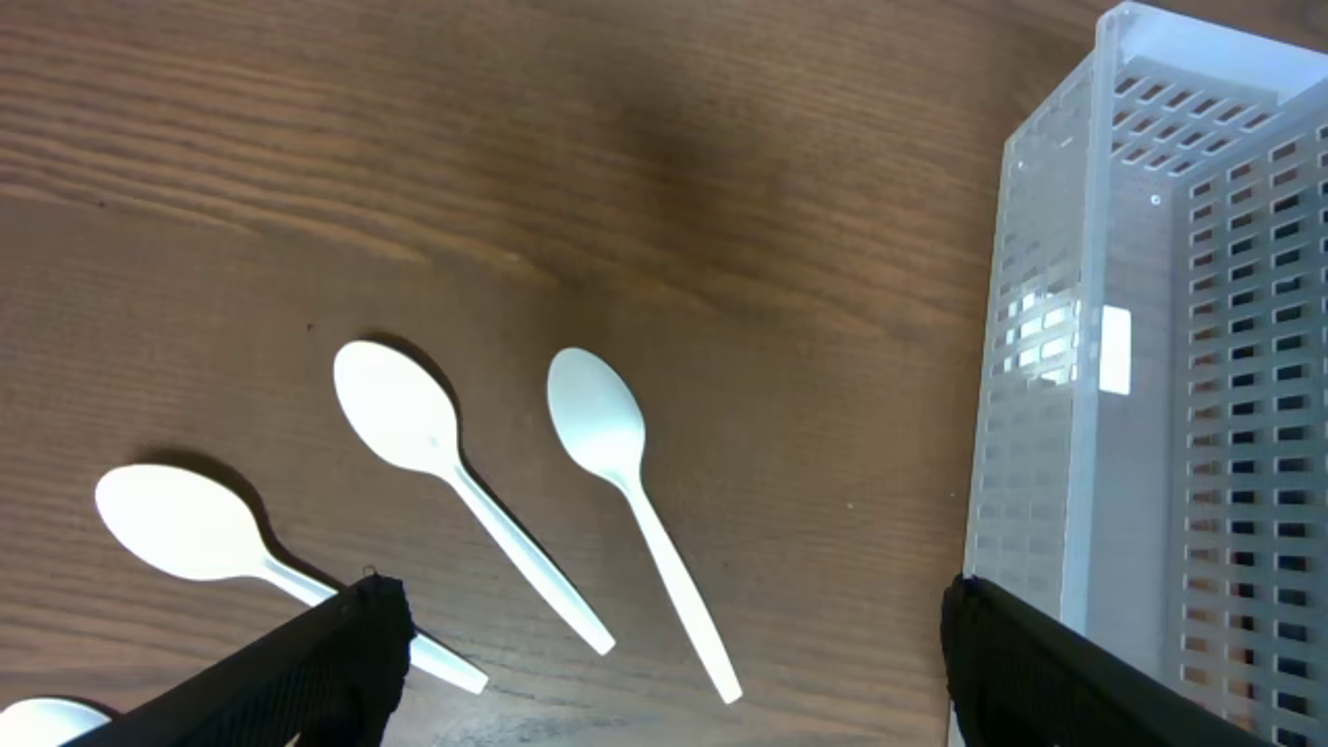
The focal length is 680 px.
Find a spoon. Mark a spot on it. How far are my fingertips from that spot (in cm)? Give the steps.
Where the fingertips would meet: pixel (661, 613), depth ≈ 9.5 cm
Spoon: pixel (592, 405), depth ≈ 30.2 cm
Ahead = object depth - fingertip depth = 30.2 - 9.5 = 20.7 cm
Right of the fingertips ≈ -3.3 cm
Down from the fingertips ≈ -2.0 cm
Straight-line distance = √(ahead² + right² + down²) = √(20.7² + (-3.3)² + (-2.0)²) = 21.1 cm
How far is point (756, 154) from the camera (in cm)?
34.2
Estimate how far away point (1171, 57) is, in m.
0.287
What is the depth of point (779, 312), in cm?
32.7
